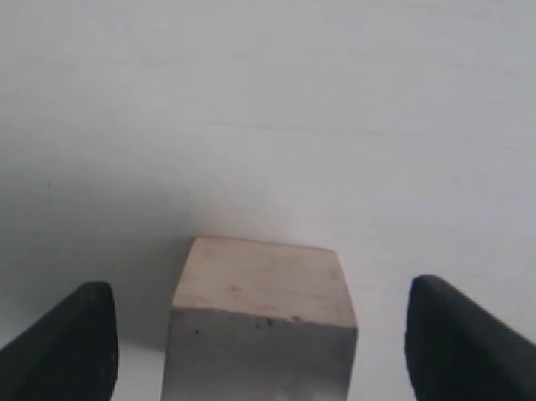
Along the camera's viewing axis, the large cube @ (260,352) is 12 cm out.
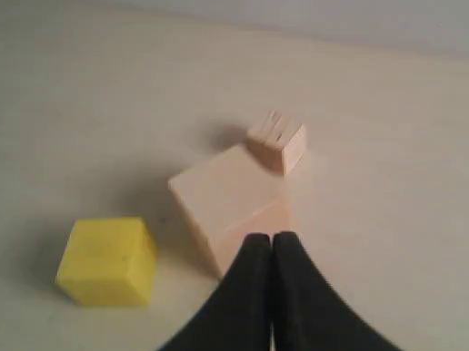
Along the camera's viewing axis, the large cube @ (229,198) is 38 cm out.
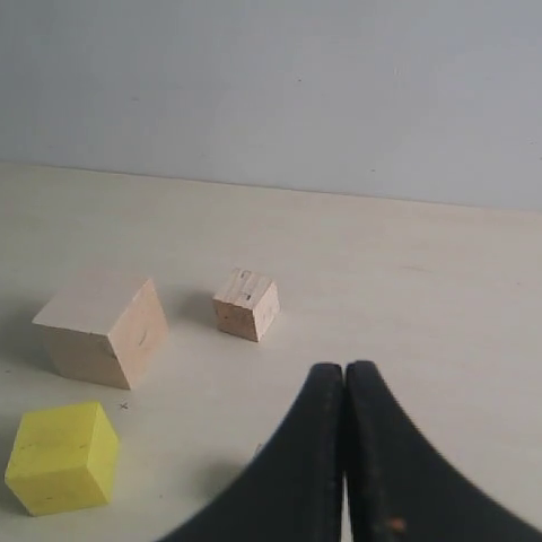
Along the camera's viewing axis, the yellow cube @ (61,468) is 42 cm out.
